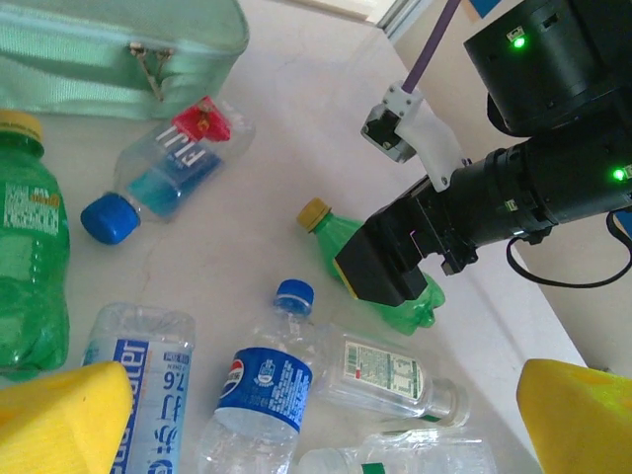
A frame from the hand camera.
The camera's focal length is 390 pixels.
Depth comparison of the yellow cap at column 313, row 214 and the flat mint-green case at column 118, row 48: the farther is the yellow cap.
Between the point at column 456, row 242 and the point at column 515, row 405, the one that lies farther from the camera is the point at column 515, row 405.
Between the white label at column 396, row 371 and the point at column 434, row 101, the lens is nearest to the white label at column 396, row 371.
